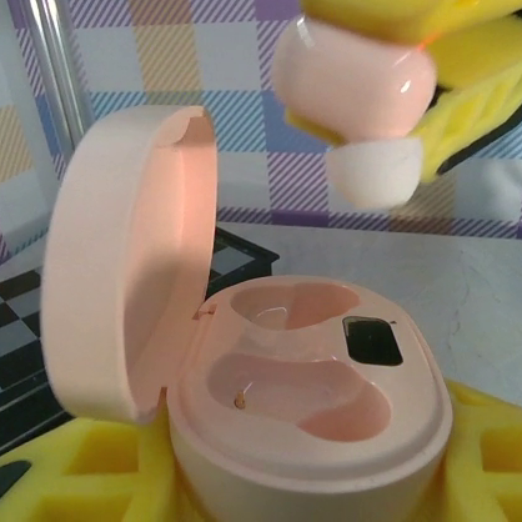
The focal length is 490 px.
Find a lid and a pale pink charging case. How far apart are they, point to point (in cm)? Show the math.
Lid: pixel (151, 244), depth ≈ 8.2 cm
Pale pink charging case: pixel (292, 431), depth ≈ 5.8 cm
Difference across the image ≈ 3.2 cm
Depth difference = 8.2 − 5.8 = 2.4 cm
Distance = √(difference across the image² + depth difference²) = √(3.2² + 2.4²) = 4.0 cm
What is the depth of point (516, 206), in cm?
65.8
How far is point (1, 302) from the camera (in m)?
0.443
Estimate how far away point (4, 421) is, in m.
0.335
